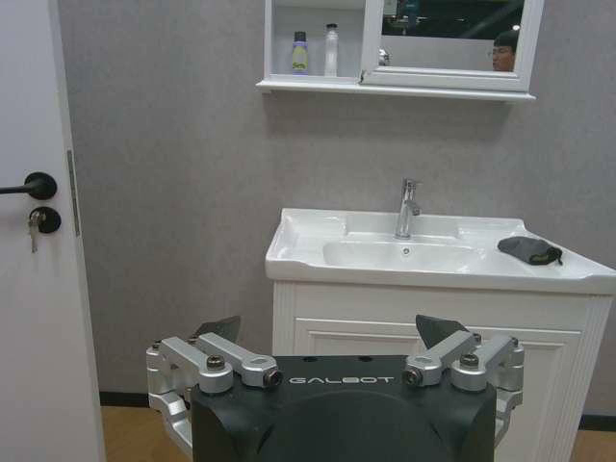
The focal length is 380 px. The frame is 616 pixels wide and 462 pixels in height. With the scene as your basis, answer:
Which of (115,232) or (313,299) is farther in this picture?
(115,232)

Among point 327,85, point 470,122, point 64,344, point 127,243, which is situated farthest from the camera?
point 127,243

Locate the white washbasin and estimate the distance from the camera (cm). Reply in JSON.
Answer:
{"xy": [319, 266], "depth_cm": 81.5}

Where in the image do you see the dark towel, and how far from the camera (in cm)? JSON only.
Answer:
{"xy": [529, 249], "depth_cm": 100.0}

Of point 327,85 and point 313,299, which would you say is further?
point 327,85

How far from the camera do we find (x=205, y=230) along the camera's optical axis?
4.173ft

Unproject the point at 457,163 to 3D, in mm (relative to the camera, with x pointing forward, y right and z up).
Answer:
(1207, 471, 233)

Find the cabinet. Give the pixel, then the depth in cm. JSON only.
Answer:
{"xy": [385, 87], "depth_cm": 105.3}

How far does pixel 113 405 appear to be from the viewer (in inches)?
57.39

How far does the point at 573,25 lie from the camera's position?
110.3 cm

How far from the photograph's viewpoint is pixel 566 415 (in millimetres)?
900

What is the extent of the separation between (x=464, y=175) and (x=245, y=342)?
94.9 cm

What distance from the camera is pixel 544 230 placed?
125.2 cm

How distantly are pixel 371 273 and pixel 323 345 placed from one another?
205mm

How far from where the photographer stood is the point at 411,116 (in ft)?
3.848

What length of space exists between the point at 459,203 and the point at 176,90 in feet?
3.177

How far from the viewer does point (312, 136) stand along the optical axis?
1191mm

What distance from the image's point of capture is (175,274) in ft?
4.302

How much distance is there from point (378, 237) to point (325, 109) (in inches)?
17.06

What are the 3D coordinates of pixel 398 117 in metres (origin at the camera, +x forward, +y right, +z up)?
(1.174, 0.275, 0.367)
